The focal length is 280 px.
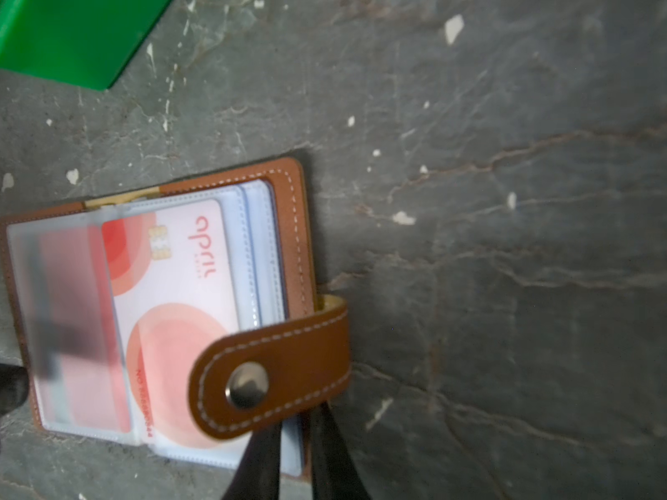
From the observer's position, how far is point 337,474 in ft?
0.204

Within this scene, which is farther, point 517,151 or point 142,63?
point 142,63

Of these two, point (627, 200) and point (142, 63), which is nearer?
point (627, 200)

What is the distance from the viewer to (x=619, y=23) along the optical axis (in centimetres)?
7.3

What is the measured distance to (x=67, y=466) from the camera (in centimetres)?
13.6

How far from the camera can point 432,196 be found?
0.276ft

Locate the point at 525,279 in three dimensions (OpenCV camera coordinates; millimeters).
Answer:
(50, 7, 82)

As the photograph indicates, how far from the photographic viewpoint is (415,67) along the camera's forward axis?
0.268 feet

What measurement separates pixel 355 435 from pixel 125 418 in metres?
0.095

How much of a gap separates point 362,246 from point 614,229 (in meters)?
0.059

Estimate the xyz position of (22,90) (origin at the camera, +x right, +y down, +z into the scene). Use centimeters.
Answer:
(-14.9, -7.2, 11.6)

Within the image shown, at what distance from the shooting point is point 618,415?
0.265 feet

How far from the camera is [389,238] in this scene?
0.288ft

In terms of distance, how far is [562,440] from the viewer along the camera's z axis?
0.084 metres

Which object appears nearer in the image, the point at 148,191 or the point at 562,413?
the point at 562,413

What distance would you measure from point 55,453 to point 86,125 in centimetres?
17.0

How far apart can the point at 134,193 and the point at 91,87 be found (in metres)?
0.040

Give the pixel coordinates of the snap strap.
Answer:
[282, 368]
